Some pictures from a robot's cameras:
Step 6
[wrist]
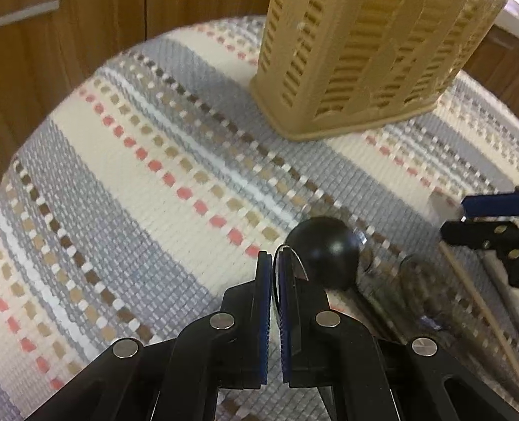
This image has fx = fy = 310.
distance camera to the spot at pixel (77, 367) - 115 mm
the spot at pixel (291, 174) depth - 188 mm
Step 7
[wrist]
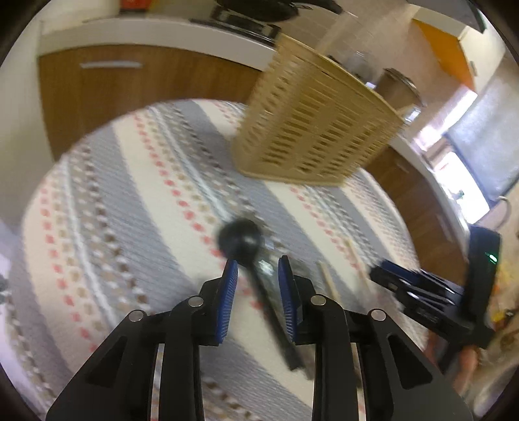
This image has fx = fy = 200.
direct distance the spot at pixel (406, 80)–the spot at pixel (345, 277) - 942 mm
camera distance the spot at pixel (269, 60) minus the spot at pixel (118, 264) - 171 mm
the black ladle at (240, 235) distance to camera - 159 mm
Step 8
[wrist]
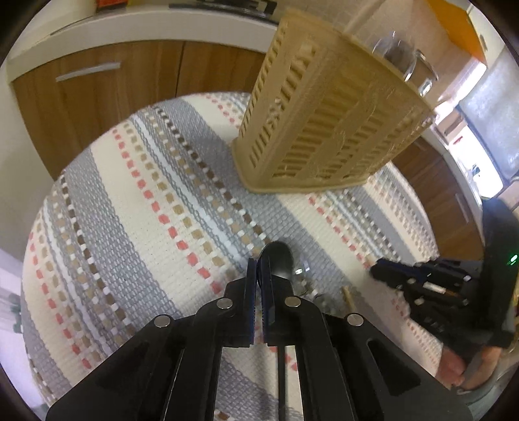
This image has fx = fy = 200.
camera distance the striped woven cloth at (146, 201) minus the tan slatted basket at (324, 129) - 21 mm
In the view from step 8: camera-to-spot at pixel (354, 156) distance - 161 mm
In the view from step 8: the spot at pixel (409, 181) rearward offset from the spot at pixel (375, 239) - 597 mm
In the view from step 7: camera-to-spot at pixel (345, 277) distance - 200 mm
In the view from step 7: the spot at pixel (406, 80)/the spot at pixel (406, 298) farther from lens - the spot at pixel (406, 80)
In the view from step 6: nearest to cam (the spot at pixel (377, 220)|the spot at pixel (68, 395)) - the spot at pixel (68, 395)
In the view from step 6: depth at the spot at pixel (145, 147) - 179 mm
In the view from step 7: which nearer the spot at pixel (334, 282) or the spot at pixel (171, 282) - the spot at pixel (171, 282)
